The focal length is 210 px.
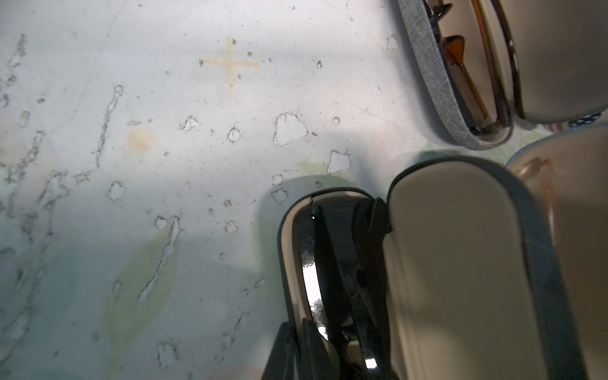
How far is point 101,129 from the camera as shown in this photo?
0.346ft

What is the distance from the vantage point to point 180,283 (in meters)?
0.106

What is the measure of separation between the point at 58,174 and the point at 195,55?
8.7 centimetres

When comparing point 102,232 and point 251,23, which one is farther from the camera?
point 251,23

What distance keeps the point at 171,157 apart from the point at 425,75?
158 mm

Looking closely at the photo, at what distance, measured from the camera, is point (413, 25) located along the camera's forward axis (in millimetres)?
132

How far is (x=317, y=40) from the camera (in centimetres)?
13.6

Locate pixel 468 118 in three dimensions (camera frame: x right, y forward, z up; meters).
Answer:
(0.100, 0.124, 0.045)

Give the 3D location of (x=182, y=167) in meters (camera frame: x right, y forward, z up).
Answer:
(-0.060, 0.112, 0.017)

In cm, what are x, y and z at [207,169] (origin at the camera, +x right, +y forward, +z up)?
(-4.8, 11.4, 1.6)

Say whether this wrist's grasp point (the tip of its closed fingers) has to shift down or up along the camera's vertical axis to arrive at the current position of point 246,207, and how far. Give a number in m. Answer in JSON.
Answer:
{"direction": "up", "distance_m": 0.047}

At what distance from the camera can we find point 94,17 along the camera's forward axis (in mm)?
110

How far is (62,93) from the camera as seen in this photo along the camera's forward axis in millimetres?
103

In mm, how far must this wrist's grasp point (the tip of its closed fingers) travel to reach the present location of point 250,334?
32

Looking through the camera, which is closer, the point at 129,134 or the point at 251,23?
the point at 129,134

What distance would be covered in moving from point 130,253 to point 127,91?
0.253ft

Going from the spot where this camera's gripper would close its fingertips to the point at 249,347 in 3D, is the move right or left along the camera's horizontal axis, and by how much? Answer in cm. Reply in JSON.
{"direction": "left", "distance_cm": 2.5}

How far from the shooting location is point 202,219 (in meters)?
0.111

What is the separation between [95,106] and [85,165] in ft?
0.093

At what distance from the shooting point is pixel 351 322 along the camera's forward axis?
86 mm

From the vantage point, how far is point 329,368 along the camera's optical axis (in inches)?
2.53

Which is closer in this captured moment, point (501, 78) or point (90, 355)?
point (90, 355)

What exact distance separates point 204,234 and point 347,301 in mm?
76

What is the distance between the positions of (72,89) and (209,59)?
0.219ft

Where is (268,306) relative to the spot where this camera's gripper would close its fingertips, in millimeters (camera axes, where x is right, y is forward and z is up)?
(-16, 18, -2)
